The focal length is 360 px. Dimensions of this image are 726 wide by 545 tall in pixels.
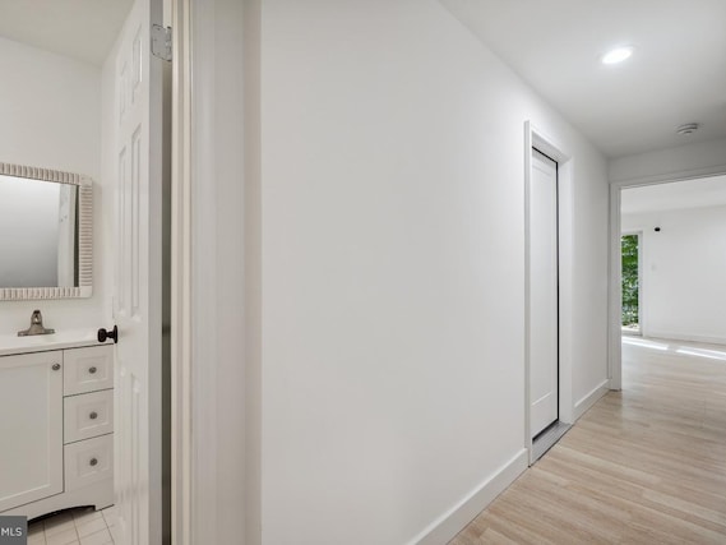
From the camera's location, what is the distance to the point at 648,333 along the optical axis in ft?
25.9

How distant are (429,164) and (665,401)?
3802 mm

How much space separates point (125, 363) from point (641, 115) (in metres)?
3.96

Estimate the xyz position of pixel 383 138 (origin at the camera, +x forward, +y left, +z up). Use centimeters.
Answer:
(144, -8, 53)

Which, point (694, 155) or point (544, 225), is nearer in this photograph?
point (544, 225)

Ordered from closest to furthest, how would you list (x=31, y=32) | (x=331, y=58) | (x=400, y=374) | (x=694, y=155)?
(x=331, y=58), (x=400, y=374), (x=31, y=32), (x=694, y=155)

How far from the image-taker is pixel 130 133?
4.30ft

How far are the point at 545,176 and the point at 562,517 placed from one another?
2.37 m

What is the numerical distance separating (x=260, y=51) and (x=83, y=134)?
198 cm

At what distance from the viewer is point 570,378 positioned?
3.13m

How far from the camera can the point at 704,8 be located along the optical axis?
1.83 m

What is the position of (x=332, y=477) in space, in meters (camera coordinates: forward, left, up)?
(1.23, 0.11, -0.69)

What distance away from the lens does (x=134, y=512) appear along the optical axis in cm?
124

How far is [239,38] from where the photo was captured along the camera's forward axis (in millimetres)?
1107

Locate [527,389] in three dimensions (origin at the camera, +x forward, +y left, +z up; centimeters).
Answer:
(239, -105, -75)

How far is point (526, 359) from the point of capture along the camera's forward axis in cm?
238

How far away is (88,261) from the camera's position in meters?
2.27

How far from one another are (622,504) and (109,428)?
286 cm

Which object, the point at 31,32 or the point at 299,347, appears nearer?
the point at 299,347

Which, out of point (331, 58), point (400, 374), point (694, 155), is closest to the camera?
point (331, 58)

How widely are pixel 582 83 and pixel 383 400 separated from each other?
2513 mm

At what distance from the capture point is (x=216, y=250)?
1.04 metres

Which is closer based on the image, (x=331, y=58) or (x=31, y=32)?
(x=331, y=58)
